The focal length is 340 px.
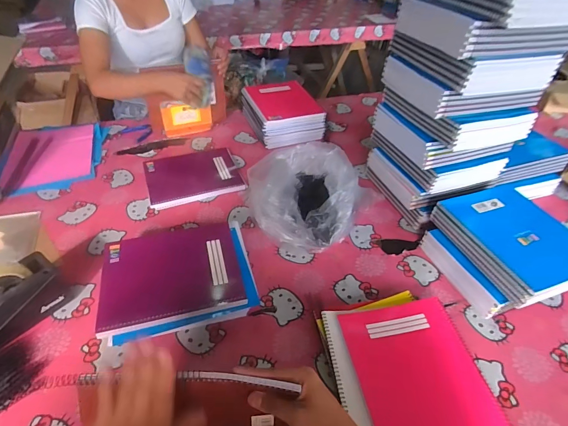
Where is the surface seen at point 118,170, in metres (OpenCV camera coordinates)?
(-0.479, -0.123, 0.988)

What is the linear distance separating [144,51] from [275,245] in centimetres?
89.1

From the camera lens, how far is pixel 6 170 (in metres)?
0.962

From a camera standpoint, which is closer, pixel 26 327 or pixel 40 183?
pixel 26 327

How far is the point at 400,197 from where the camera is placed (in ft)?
2.856

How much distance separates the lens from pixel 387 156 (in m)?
0.882

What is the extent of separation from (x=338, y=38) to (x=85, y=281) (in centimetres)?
225.5

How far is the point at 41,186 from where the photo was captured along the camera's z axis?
0.932 m

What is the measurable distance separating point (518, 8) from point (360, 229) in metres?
0.524

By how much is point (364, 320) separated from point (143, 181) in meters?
0.695

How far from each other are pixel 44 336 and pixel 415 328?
66.8 cm

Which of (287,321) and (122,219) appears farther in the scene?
(122,219)

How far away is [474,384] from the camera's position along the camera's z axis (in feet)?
1.738

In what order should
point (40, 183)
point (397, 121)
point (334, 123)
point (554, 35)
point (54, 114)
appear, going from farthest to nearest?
point (54, 114) > point (334, 123) > point (40, 183) > point (397, 121) > point (554, 35)

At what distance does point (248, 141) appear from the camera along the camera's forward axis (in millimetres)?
1145

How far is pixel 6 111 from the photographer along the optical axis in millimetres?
1070

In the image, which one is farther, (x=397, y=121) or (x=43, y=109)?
(x=43, y=109)

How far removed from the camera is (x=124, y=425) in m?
0.343

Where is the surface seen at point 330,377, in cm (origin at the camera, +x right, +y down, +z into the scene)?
(7.7, 27.5, 57.1)

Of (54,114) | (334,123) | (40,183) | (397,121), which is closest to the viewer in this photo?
(397,121)

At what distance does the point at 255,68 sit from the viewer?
248.8 centimetres

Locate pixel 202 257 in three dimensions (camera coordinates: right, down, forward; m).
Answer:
(-0.164, 0.090, 0.683)

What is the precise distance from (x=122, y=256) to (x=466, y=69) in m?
0.720
